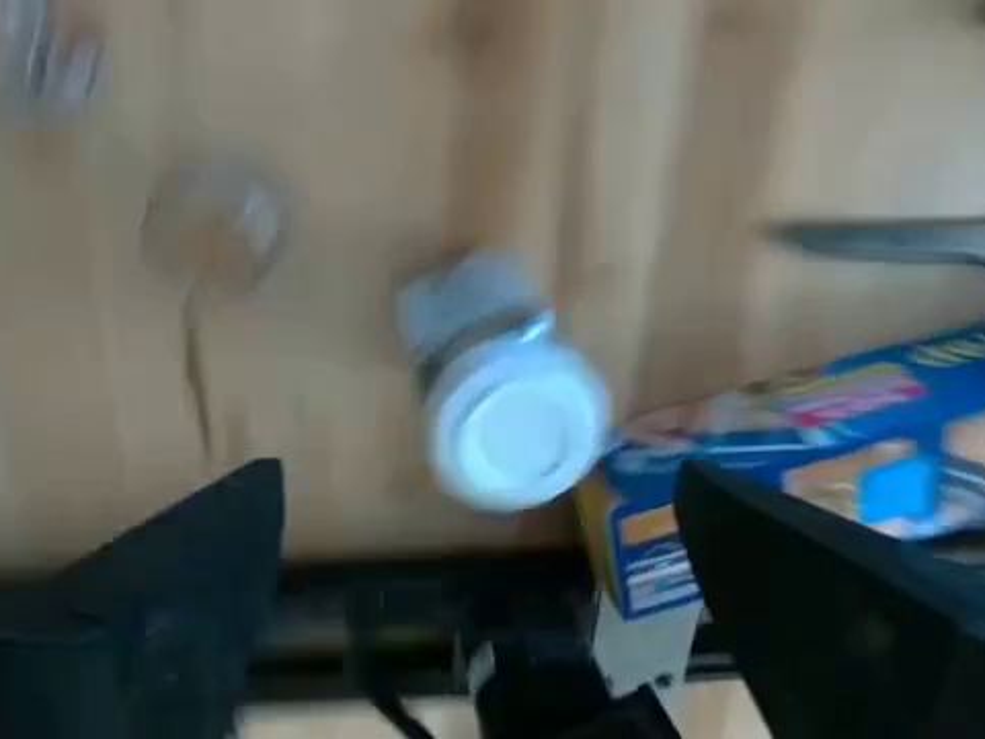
Question: hmm, the white-lidded jar at column 516, row 419... left of my hand or right?
Answer: right

Question: depth from camera for the white-lidded jar at column 516, row 419
Use inches.
Answer: 6.6 in from the camera.

